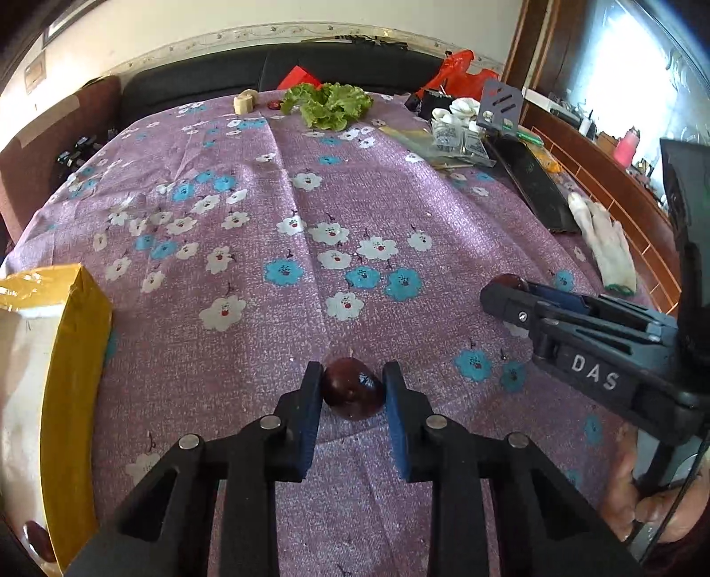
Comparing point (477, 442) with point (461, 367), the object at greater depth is point (461, 367).
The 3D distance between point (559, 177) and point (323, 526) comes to 0.534 m.
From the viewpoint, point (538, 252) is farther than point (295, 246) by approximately 0.034 m.
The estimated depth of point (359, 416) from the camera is 0.107 m.
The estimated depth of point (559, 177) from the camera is 0.332 m.
